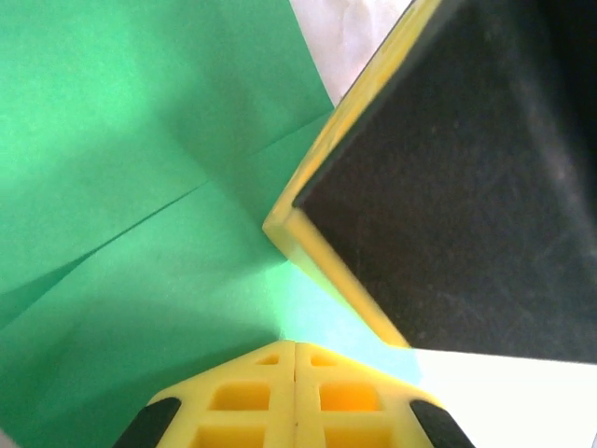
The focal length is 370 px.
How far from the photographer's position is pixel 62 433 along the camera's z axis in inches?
2.66

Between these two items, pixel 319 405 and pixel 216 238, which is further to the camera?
pixel 216 238

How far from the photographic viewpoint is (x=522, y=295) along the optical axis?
4.4 centimetres

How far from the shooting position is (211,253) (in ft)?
0.28

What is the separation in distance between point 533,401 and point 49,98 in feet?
0.74

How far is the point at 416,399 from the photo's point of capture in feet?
0.21

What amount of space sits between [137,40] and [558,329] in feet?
0.29

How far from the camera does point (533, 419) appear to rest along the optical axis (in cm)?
17.8

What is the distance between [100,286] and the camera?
72mm

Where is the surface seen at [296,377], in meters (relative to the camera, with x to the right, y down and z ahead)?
(0.001, 0.029, 0.072)

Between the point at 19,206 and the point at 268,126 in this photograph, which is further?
the point at 268,126

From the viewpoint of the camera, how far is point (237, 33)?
0.295 ft

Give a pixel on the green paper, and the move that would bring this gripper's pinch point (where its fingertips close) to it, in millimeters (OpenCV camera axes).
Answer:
(140,187), offset (-33, -43, -17)

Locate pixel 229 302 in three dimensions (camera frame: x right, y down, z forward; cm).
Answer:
(-1.5, 1.8, 8.7)

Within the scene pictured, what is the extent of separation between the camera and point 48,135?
6.7cm

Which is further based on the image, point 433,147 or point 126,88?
point 126,88

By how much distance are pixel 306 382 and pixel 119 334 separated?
3.8cm

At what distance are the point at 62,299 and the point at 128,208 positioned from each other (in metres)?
0.02
